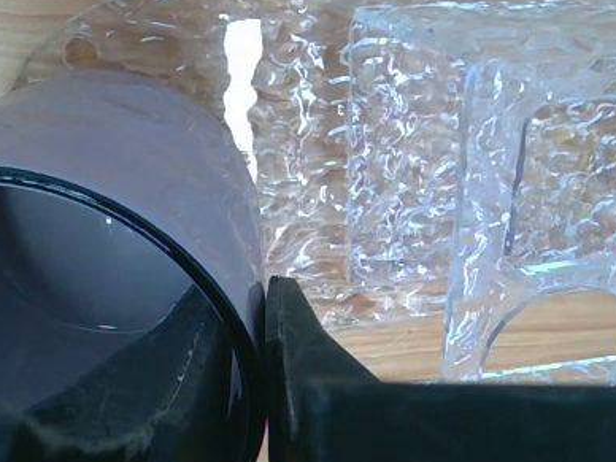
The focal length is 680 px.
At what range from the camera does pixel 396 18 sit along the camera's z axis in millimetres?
198

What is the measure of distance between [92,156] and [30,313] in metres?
0.083

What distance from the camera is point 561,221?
0.242 meters

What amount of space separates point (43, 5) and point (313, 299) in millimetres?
125

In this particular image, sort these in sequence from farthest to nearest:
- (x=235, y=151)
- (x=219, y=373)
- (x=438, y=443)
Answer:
(x=235, y=151) > (x=219, y=373) > (x=438, y=443)

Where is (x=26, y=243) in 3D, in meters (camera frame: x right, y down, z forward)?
(-0.074, 0.003, 0.176)

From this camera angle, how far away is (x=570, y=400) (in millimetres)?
36

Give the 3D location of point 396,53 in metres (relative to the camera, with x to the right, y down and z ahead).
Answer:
(0.026, -0.054, 0.206)

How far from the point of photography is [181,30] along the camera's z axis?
19.0cm

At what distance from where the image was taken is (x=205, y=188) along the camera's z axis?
0.424ft

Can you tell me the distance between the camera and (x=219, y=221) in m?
0.123

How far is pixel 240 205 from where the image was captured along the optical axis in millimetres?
146

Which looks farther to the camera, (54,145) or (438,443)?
(54,145)

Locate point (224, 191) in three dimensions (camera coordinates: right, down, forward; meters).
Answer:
(-0.017, -0.008, 0.140)

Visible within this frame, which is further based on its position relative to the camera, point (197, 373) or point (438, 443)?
point (197, 373)

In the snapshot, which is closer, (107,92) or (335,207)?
(107,92)

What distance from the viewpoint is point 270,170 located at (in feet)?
0.697

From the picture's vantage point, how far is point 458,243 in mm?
138

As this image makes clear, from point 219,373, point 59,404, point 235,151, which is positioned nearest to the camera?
point 59,404

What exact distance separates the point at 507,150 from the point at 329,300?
0.116m

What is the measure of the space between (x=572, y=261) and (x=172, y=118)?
9.5 centimetres

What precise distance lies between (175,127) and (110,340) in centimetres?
6.4

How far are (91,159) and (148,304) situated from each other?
82mm
